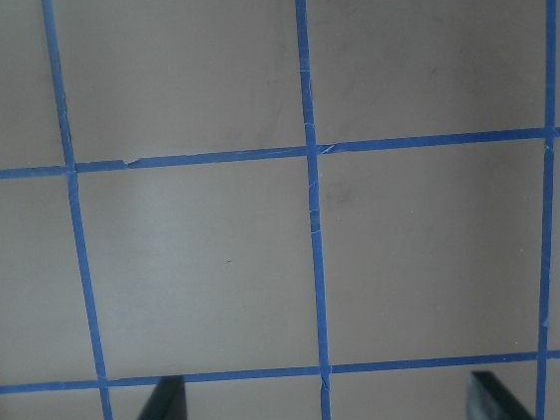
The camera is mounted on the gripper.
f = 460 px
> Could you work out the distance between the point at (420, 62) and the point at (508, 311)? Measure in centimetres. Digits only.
27.6
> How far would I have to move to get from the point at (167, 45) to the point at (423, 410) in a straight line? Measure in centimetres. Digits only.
47.2
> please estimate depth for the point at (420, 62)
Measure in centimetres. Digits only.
44.8
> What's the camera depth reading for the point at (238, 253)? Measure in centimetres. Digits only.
48.5
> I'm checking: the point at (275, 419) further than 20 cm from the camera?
Yes.
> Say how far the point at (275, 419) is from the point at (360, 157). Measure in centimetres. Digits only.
30.5
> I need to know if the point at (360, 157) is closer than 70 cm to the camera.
Yes.
